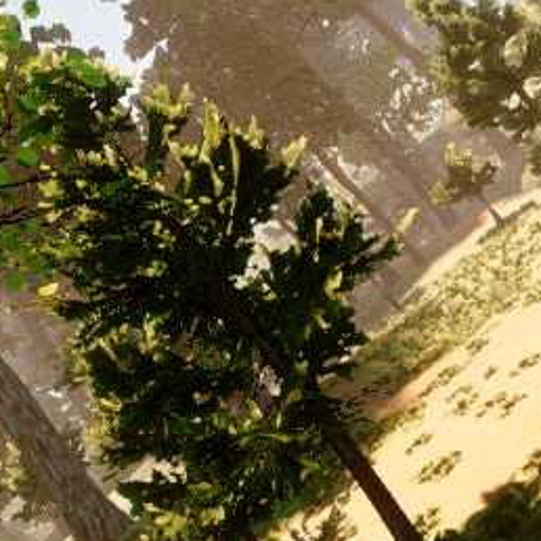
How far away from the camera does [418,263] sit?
4760 cm

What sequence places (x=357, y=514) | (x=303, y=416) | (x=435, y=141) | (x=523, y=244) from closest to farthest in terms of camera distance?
(x=303, y=416)
(x=357, y=514)
(x=523, y=244)
(x=435, y=141)

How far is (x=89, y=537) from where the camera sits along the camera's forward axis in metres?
25.3

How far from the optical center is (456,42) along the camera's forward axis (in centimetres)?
2802

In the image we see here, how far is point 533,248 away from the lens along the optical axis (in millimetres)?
25786

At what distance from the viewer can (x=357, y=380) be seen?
24685mm

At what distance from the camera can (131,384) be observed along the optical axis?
8.59 meters

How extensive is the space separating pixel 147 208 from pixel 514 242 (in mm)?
22182

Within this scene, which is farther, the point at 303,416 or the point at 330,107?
the point at 330,107

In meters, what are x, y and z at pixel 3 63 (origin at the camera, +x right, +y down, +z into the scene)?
(-2.73, -2.13, 6.54)

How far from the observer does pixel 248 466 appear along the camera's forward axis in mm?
7767

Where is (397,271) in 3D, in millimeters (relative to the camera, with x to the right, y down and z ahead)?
(9657, -318, 52012)

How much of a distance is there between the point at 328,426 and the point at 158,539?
7.00 meters

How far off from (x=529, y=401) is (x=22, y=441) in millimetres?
19470

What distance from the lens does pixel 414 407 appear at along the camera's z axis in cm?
1844

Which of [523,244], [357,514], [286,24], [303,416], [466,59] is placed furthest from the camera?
[286,24]

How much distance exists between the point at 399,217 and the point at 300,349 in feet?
207

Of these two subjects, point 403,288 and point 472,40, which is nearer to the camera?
point 472,40

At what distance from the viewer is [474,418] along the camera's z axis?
1455cm

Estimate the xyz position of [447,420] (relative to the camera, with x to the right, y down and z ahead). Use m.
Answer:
(3.92, 3.17, 15.72)

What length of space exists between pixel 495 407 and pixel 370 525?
3.38 metres

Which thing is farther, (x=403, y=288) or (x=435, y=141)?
(x=435, y=141)

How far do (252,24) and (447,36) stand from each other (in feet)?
82.9
